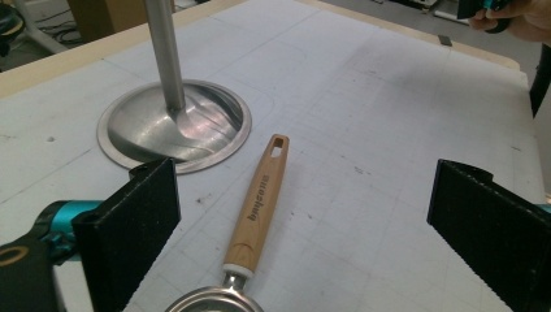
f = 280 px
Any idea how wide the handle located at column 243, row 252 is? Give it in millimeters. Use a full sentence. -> The width of the handle located at column 243, row 252 is 22 millimeters.
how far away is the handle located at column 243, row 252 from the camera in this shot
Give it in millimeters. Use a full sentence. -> In this image, the depth of the handle located at column 243, row 252 is roughly 183 millimeters.
